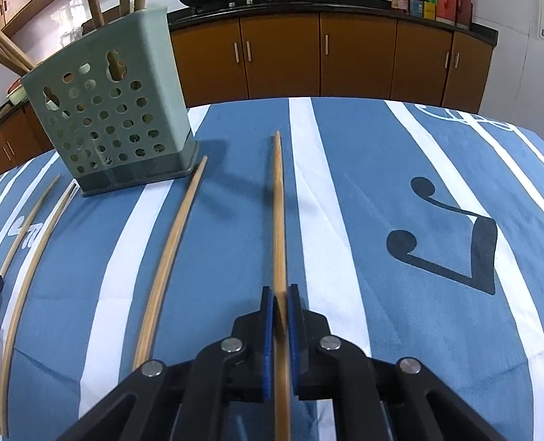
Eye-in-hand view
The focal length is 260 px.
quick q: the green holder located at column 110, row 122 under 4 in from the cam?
No.
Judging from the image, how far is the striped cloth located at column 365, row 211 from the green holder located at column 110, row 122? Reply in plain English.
A string stretched from the striped cloth located at column 365, row 211 to the green holder located at column 110, row 122 would measure 8.0 in.
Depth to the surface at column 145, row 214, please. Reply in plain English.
Looking through the camera, the surface at column 145, row 214 is about 7.2 in away.
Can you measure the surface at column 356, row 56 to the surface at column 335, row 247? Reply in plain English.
Between the surface at column 356, row 56 and the surface at column 335, row 247, the distance is 52.5 in.
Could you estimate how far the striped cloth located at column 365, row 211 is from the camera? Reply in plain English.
Seen from the camera, the striped cloth located at column 365, row 211 lies at a depth of 6.6 in.
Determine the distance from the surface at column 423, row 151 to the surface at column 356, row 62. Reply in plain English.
The Euclidean distance from the surface at column 423, row 151 to the surface at column 356, row 62 measures 47.3 in.
